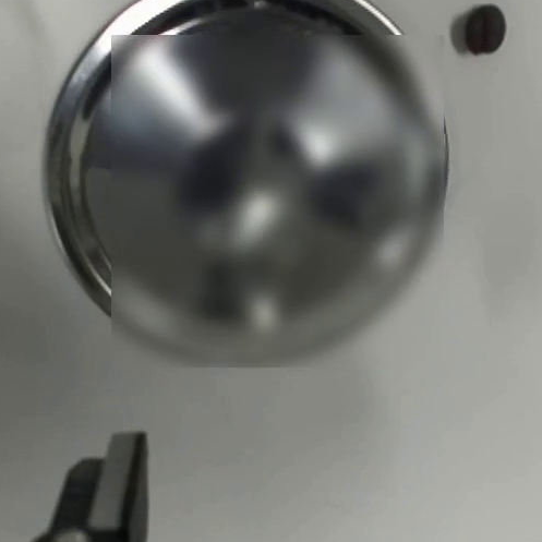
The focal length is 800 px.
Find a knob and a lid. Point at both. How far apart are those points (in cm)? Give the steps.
Knob: pixel (255, 213), depth: about 20.3 cm
Lid: pixel (248, 161), depth: about 19.8 cm
Gap in the image plane: about 1.2 cm
Depth gap = 20.3 - 19.8 = 0.5 cm
Straight-line distance = sqrt(gap in the image plane^2 + depth gap^2) = sqrt(1.2^2 + 0.5^2) = 1.3 cm
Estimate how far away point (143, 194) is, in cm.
20.1
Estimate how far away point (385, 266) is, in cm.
21.3
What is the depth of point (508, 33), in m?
0.19
